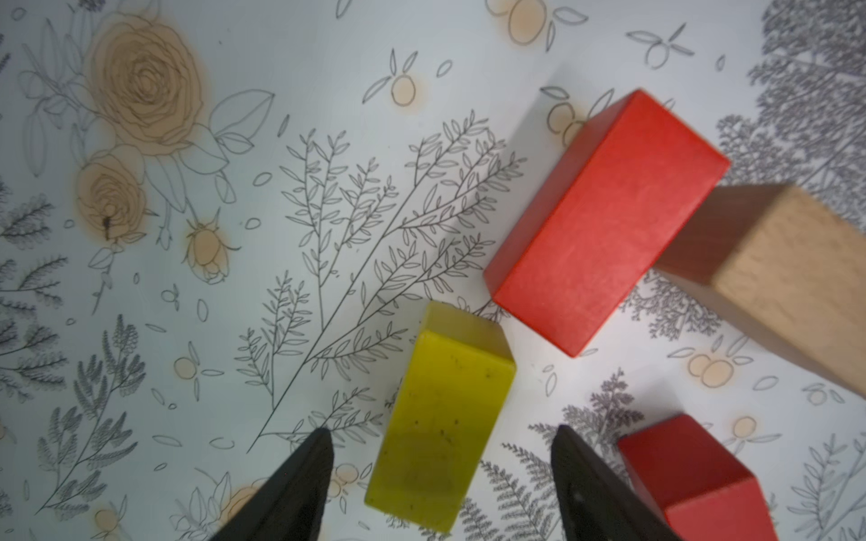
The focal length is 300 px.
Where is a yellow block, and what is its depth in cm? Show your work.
Location: (458, 378)
Opposite edges: (396, 401), (489, 435)
Span in the image = √((489 - 396)² + (435 - 401)²) = 99 px
Actual span ≈ 2.9 cm
Depth = focal length · actual span / span in the image = 300 · 2.9 / 99 = 8.8 cm
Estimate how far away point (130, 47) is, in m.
0.10
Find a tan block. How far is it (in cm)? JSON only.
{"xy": [765, 256], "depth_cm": 7.6}
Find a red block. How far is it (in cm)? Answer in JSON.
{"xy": [636, 173], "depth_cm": 7.4}
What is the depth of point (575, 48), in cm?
9.4
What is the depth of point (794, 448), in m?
0.12
